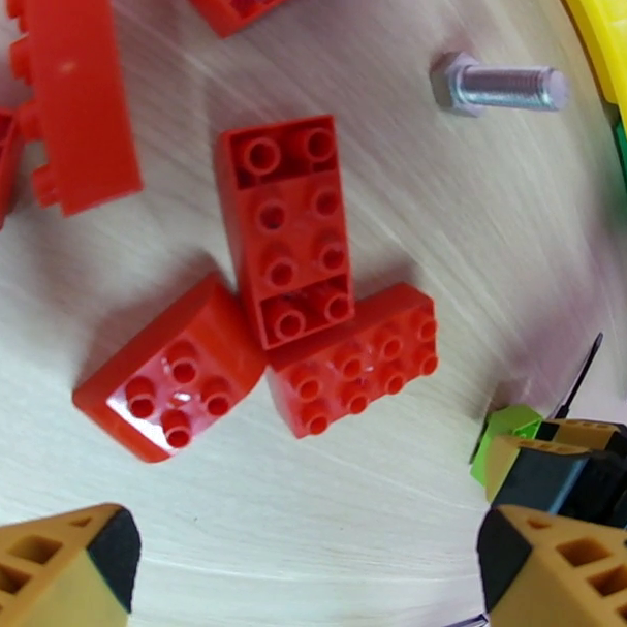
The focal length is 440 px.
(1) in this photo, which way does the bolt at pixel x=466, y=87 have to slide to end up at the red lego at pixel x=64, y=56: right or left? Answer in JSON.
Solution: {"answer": "left"}
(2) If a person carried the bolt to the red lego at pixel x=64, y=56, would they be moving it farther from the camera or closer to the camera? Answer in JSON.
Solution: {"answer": "closer"}
